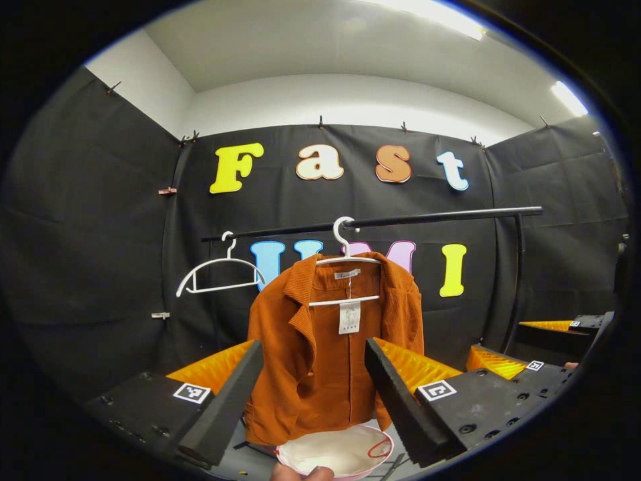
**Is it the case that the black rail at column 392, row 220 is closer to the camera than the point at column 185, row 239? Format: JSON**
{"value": true}

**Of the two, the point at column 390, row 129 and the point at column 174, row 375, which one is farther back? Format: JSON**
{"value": "point at column 390, row 129"}

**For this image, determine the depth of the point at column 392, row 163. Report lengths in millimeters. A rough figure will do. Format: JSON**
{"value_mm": 1025}

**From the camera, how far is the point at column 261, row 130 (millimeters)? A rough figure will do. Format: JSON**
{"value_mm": 1088}

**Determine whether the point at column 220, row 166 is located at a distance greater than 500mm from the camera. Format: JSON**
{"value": true}

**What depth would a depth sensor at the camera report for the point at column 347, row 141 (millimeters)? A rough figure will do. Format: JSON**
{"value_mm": 1067}

